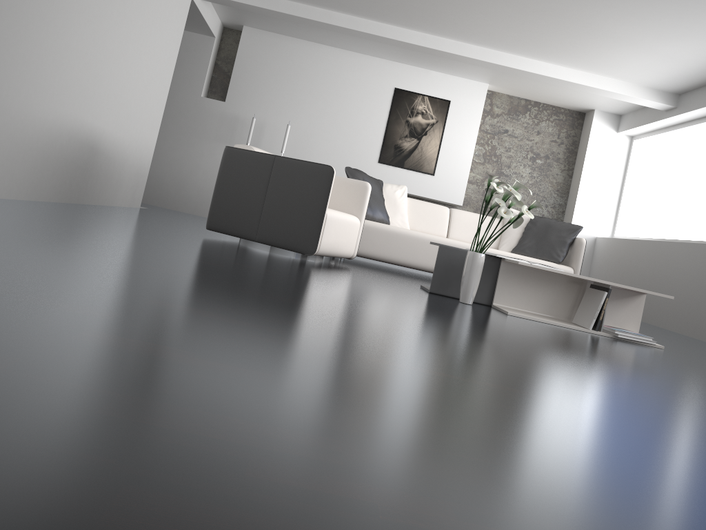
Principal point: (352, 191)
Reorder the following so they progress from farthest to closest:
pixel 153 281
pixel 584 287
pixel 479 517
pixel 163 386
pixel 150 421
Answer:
pixel 584 287 → pixel 153 281 → pixel 163 386 → pixel 150 421 → pixel 479 517

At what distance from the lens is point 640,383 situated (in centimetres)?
203

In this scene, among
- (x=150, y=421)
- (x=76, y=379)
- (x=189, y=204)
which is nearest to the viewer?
(x=150, y=421)

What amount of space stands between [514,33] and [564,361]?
448cm

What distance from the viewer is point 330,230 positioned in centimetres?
412

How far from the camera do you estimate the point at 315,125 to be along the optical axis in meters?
7.78

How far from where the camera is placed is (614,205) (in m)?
7.92

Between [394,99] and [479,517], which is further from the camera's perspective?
[394,99]

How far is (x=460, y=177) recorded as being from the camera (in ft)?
25.7

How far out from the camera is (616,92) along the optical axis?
663 centimetres

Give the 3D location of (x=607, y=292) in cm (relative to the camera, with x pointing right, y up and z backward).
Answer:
(150, -59, -357)

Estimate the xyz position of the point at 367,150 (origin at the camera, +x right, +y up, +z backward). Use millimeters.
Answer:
(182, 539, -7799)

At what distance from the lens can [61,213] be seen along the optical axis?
3.47m

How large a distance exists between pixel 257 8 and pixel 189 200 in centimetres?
258

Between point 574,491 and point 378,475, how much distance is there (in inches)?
12.1

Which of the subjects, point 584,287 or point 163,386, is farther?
point 584,287

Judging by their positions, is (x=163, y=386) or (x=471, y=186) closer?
(x=163, y=386)

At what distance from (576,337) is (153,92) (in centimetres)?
443

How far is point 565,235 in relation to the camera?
562 centimetres

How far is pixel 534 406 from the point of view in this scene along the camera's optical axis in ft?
4.40

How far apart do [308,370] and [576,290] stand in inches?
120

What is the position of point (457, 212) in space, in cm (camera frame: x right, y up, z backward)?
(104, -21, -603)

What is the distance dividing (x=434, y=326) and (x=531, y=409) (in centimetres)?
99
